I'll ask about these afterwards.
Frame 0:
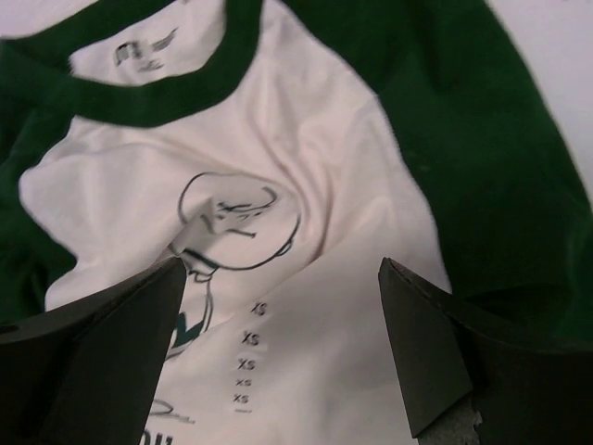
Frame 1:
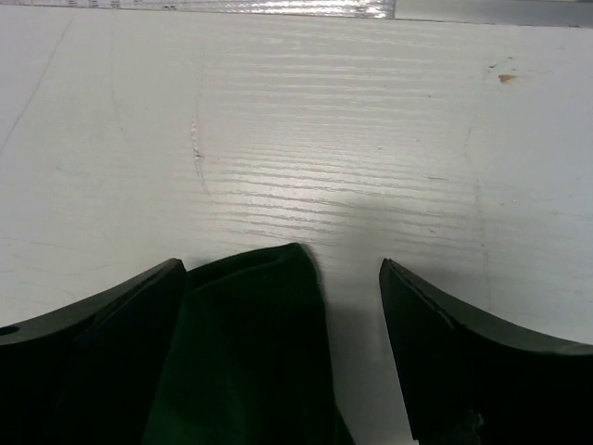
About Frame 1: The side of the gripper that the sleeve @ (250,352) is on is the left.
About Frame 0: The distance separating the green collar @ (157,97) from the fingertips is 6 inches.
